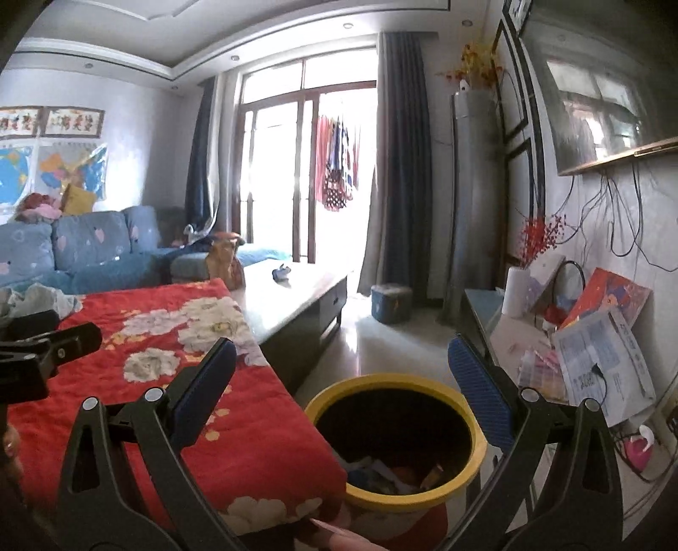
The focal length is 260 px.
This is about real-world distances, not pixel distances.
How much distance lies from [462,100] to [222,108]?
267.5 centimetres

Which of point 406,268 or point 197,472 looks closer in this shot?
point 197,472

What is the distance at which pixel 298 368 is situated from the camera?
110.2cm

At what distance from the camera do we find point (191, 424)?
62 mm

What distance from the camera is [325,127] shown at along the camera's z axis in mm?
2686

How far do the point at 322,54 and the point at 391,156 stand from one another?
5.298 feet

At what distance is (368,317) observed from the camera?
6.598 ft

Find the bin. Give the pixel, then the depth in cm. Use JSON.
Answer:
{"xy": [393, 441], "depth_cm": 42.3}

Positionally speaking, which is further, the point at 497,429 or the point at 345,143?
the point at 345,143

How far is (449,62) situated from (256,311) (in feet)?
8.399

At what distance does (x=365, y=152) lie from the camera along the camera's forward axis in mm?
2784

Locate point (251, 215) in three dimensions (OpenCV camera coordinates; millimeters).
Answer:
(-1005, -628, 2871)

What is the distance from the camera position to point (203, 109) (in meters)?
2.429

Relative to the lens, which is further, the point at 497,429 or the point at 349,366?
the point at 349,366

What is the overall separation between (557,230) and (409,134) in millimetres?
1536

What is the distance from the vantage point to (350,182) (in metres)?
2.913

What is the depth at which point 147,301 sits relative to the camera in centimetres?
57.4

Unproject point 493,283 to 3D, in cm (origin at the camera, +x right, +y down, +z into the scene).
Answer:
(116.5, 9.9, 171.7)
